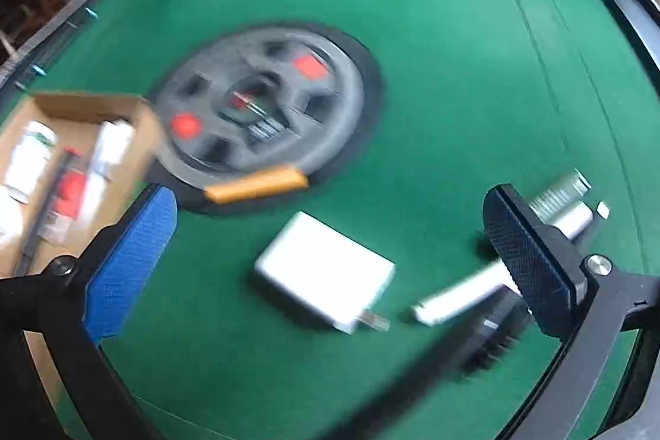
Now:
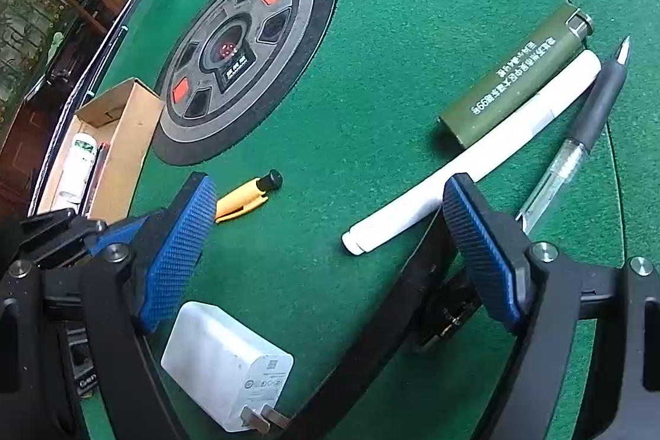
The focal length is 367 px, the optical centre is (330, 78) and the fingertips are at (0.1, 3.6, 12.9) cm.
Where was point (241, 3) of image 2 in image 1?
[266, 59]
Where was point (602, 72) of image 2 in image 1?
[590, 218]
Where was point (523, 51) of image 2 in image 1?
[543, 194]
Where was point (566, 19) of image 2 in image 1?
[575, 180]
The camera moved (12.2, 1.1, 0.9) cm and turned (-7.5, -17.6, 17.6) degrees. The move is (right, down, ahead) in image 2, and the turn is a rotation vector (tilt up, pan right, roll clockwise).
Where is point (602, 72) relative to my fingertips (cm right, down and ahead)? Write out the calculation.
Same point in image 1: (590, 218)
Lens distortion: too large to triangulate
Estimated depth ≈ 11.1 cm
Right of the camera ≈ 10.3 cm
Down from the camera ≈ -0.2 cm
From the fingertips = (right, down, depth) - fingertips = (10.3, -0.2, 11.1) - (0.1, 3.6, 12.9) = (10.2, -3.8, -1.8) cm
Is that point where the fingertips would close? no
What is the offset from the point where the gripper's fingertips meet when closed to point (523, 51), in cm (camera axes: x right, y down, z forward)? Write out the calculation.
Same point in image 1: (543, 194)
Lens distortion: too large to triangulate
Estimated depth ≈ 13.2 cm
Right of the camera ≈ 7.7 cm
Down from the camera ≈ -1.1 cm
From the fingertips = (right, down, depth) - fingertips = (7.7, -1.1, 13.2) - (0.1, 3.6, 12.9) = (7.6, -4.7, 0.3) cm
Is that point where the fingertips would close? no
